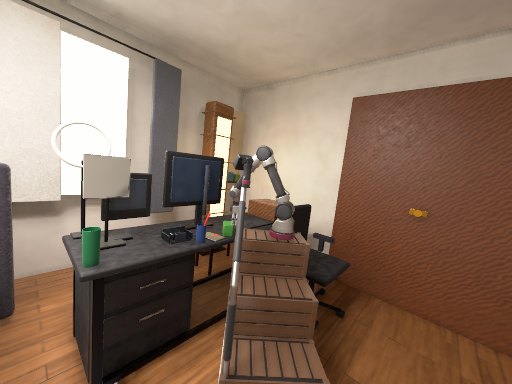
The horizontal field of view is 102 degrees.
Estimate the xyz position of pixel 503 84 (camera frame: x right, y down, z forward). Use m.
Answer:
(2.048, -0.890, 1.733)

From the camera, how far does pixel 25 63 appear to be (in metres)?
1.73

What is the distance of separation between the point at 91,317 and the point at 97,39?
2.64m

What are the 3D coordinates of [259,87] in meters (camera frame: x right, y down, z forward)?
(0.059, -1.763, 3.534)

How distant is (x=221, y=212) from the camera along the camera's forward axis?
312.2 cm

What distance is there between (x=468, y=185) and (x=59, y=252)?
409.2 centimetres

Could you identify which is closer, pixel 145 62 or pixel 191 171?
pixel 191 171

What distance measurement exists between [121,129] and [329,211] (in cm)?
268.5

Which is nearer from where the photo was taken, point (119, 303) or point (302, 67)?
point (119, 303)

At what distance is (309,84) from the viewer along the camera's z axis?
9.595ft

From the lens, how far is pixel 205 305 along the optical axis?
195.7 cm

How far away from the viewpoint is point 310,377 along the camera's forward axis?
37.99 inches

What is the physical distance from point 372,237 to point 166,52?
3430 mm

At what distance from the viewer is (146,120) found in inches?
105.08

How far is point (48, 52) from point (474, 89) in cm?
373.2

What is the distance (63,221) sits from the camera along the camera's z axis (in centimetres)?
223.0

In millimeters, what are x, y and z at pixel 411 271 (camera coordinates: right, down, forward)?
(1607, 822, 2165)

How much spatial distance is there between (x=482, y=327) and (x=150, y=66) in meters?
4.36

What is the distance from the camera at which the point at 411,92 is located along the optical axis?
2141 millimetres

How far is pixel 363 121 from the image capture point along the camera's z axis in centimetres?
244.5

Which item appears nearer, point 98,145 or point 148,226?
point 148,226

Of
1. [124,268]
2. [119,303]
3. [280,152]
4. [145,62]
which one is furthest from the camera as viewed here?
[280,152]

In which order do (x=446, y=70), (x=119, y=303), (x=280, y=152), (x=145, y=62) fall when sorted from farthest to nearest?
(x=280, y=152)
(x=145, y=62)
(x=446, y=70)
(x=119, y=303)
